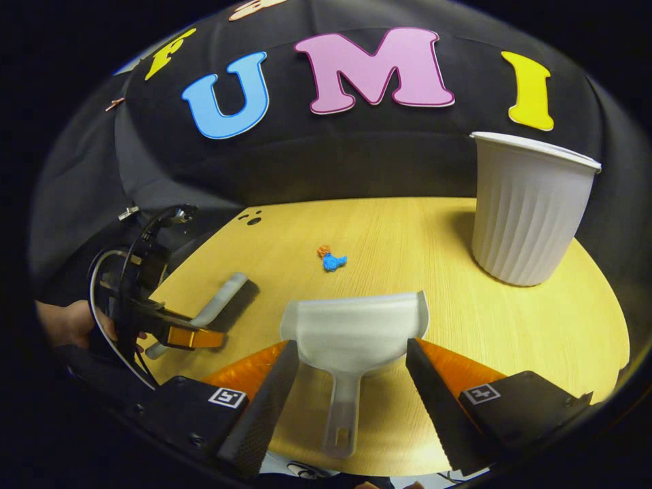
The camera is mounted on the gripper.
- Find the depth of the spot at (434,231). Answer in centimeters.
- 42.9 centimeters
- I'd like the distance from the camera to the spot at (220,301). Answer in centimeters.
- 32.0 centimeters
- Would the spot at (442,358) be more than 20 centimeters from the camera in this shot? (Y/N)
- N
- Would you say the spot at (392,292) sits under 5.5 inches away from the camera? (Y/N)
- N
